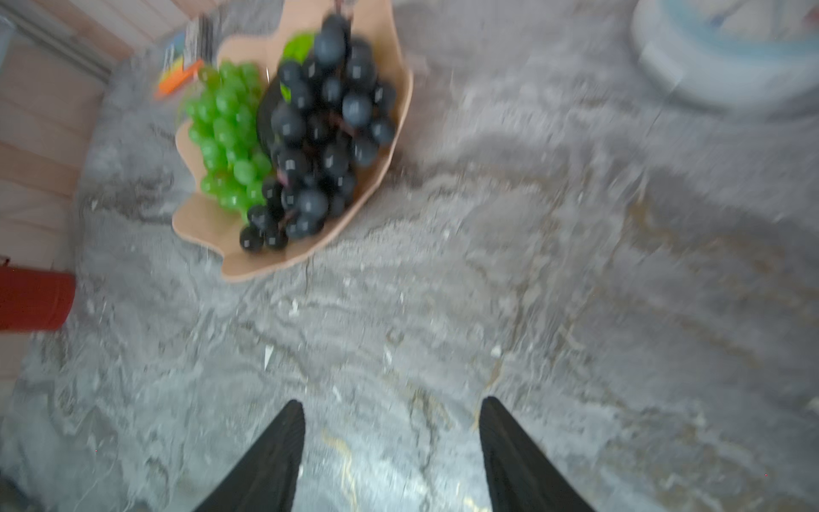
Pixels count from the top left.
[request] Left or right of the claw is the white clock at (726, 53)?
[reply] right
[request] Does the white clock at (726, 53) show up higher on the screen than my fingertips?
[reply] yes
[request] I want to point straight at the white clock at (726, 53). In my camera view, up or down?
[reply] up
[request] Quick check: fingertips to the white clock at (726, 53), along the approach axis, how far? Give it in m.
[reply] 0.121
